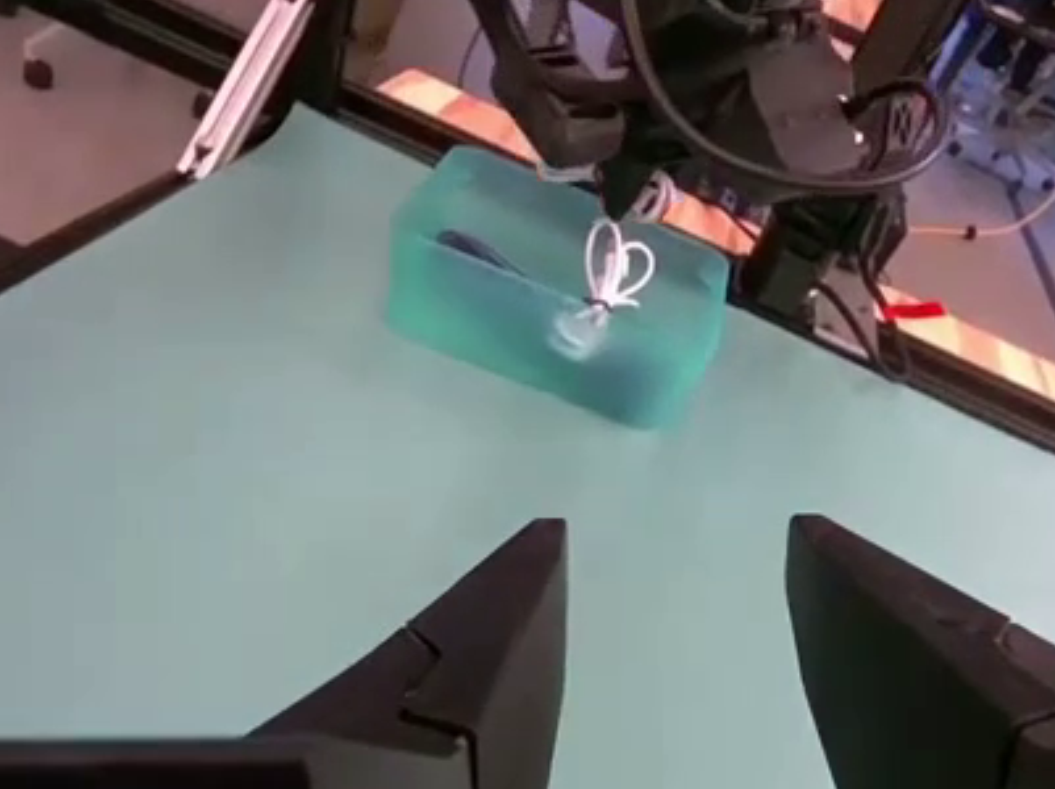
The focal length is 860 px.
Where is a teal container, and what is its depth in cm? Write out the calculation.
Location: (472, 306)
Opposite edges: (392, 222), (714, 353)
Apparent size = √((714 - 392)² + (353 - 222)²) = 348 px
Physical size ≈ 18.0 cm
Depth = focal length · physical size / apparent size = 860 · 18.0 / 348 = 44.5 cm
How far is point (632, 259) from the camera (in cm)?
51.3
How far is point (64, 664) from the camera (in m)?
0.28
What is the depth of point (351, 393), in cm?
42.3
